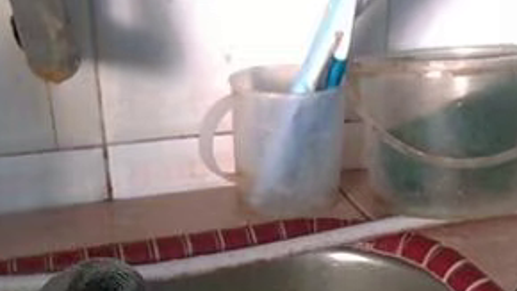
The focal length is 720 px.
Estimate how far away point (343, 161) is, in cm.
45.1
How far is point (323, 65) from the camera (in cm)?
40.3
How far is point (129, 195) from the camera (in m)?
0.470
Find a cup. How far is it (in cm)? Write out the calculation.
Pixel: (284, 134)
Edge pixels: (271, 66), (271, 215)
Span in the image = 215 - 66 = 149 px
True span: about 9.1 cm
Depth = focal length * true span / span in the image = 720 * 9.1 / 149 = 44.0 cm
